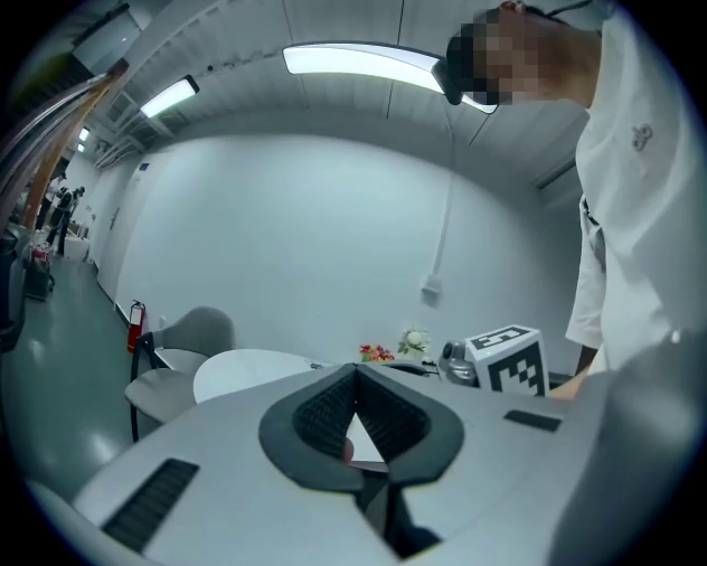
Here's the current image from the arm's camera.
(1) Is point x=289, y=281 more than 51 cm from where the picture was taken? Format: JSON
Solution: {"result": true}
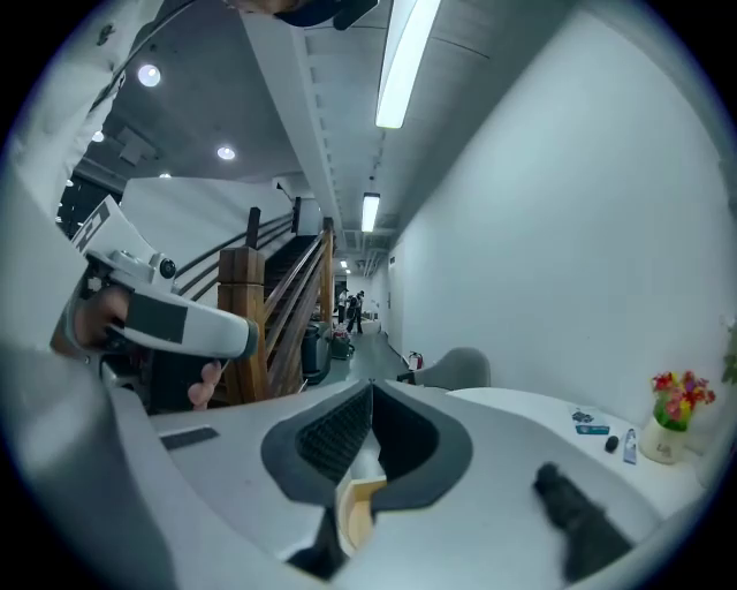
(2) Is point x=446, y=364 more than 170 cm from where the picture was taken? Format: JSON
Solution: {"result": false}
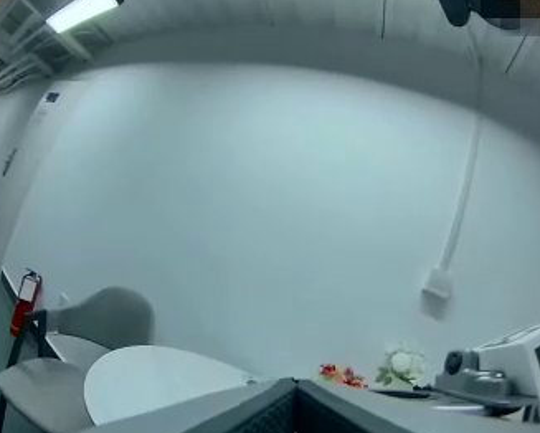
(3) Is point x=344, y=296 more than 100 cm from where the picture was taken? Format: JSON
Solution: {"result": false}
